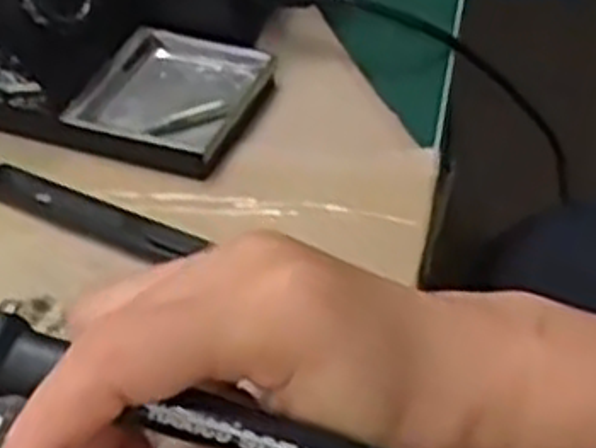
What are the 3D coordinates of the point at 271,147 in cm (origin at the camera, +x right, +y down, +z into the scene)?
(-1.1, -3.2, 45.1)

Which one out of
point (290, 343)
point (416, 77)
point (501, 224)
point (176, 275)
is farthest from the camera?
point (501, 224)

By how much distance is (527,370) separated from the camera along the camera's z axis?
0.310m

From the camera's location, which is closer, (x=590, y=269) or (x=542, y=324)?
(x=542, y=324)

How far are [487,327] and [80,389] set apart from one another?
119 millimetres

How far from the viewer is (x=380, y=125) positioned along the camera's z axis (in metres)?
0.451

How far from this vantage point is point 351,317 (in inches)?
11.04

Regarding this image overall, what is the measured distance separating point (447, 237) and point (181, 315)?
0.881 m

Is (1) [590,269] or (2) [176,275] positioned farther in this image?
(1) [590,269]

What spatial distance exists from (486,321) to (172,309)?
0.095 meters

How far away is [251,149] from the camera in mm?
453

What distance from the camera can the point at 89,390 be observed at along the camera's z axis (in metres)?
0.268

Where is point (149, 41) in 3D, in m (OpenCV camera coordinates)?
(-0.067, -0.082, 0.495)

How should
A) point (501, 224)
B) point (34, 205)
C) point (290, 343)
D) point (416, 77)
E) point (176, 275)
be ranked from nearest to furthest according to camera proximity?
point (290, 343) < point (176, 275) < point (34, 205) < point (416, 77) < point (501, 224)

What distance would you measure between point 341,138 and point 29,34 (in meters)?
0.133

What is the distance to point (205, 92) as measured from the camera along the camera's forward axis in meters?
0.476

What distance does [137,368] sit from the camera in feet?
0.881

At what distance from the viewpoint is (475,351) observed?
12.08 inches

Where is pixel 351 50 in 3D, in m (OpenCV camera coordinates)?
(0.025, -0.079, 0.497)

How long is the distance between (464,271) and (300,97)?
2.310 ft

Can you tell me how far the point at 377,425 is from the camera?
0.284 metres

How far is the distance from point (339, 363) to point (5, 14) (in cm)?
24.2

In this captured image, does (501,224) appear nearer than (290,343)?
No
